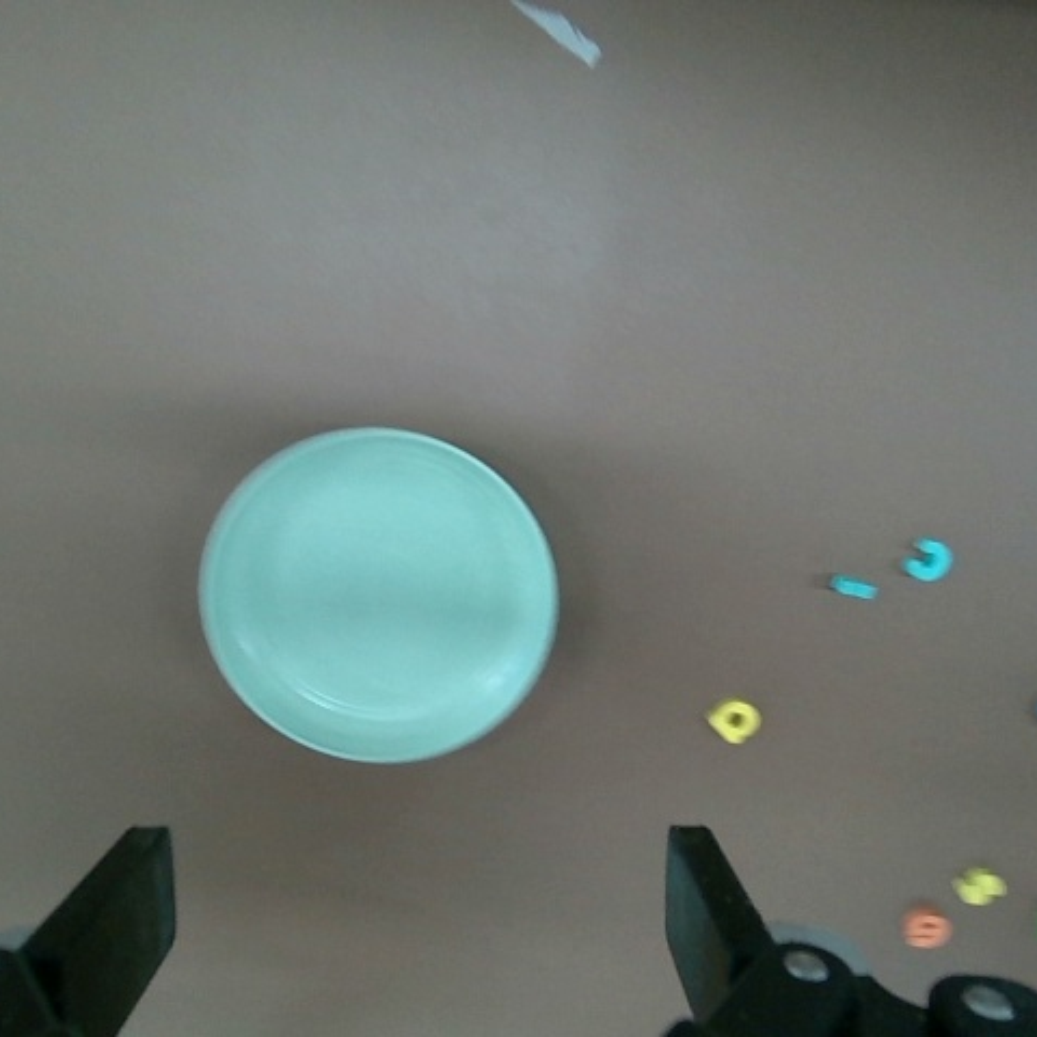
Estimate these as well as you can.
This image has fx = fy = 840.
Q: Judging by the image, how wide do you think the mint-green plate at (x=379, y=573) is? Measure in m. No need to be exact.
A: 0.20m
